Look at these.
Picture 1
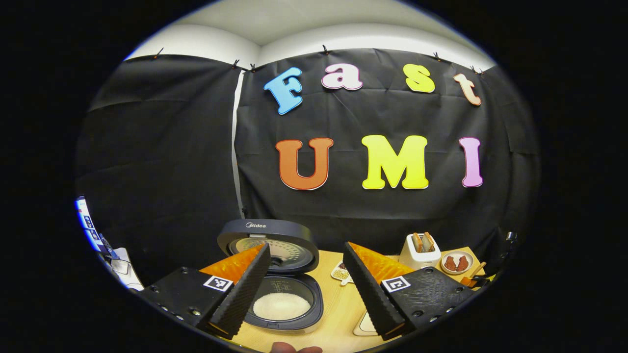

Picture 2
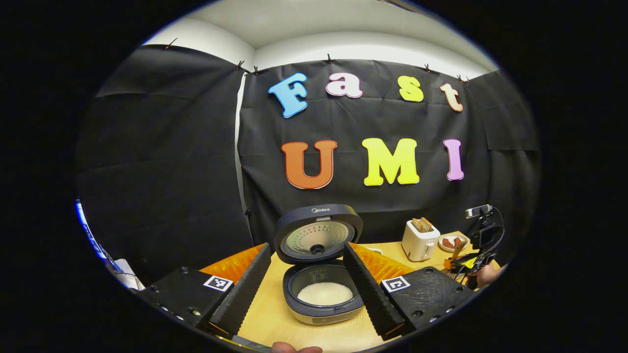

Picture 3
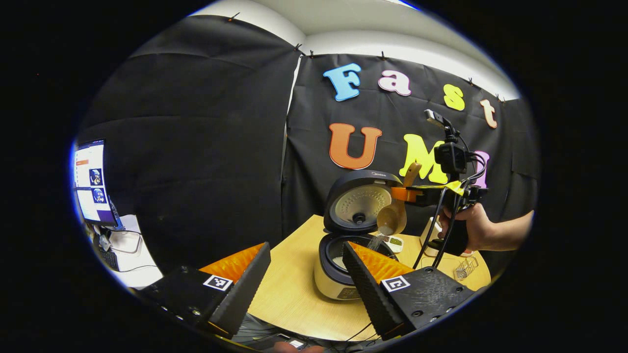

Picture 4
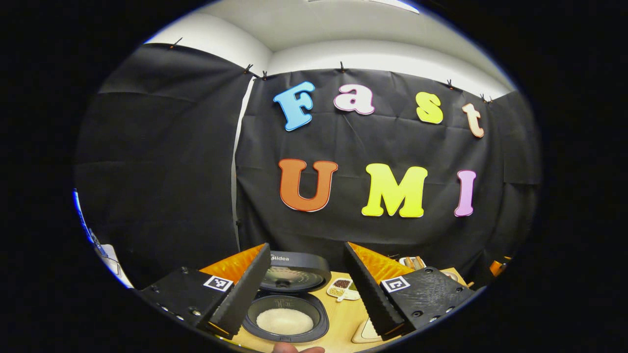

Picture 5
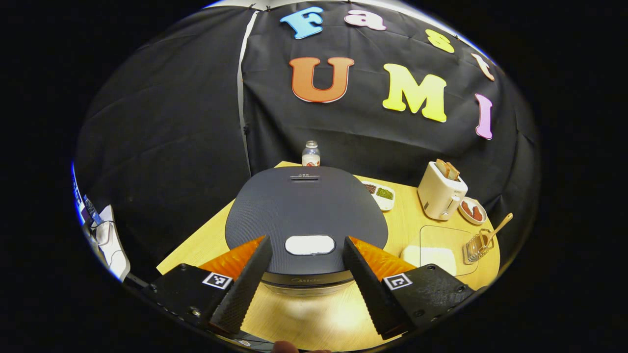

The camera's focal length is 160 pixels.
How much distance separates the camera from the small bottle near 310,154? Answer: 18.8 inches
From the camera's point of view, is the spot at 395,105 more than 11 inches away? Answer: Yep
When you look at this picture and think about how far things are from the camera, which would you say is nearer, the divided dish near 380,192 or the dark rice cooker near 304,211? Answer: The dark rice cooker
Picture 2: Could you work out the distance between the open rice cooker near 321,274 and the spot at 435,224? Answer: 31.4 inches
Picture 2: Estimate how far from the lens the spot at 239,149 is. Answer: 34.8 inches
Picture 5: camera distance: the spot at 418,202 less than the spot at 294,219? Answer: Nope
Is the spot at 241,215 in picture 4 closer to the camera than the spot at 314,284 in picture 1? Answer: Nope
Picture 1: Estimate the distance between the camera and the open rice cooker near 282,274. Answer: 13.3 inches
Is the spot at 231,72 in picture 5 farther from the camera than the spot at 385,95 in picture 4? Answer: Nope
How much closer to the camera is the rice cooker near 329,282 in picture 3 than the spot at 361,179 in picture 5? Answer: 13.9 inches
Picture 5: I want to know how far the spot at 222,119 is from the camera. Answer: 25.6 inches
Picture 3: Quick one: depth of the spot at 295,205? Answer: 40.7 inches
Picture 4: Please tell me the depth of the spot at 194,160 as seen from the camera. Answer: 24.0 inches
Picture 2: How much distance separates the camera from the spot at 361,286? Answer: 3.3 inches
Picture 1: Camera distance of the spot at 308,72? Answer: 29.2 inches
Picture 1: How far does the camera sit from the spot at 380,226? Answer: 26.9 inches
